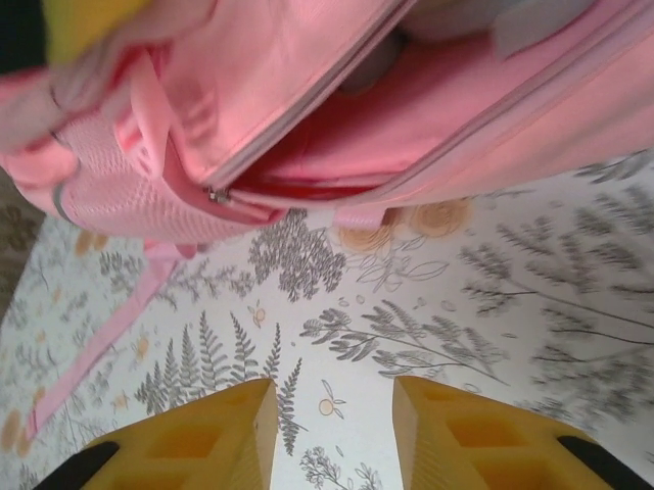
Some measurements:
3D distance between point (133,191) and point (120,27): 72 millimetres
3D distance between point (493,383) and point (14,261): 650 millimetres
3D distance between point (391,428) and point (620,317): 104 millimetres
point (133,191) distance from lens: 169 millimetres
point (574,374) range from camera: 150 millimetres
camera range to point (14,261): 560 millimetres
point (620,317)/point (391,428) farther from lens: point (391,428)
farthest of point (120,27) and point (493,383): point (493,383)
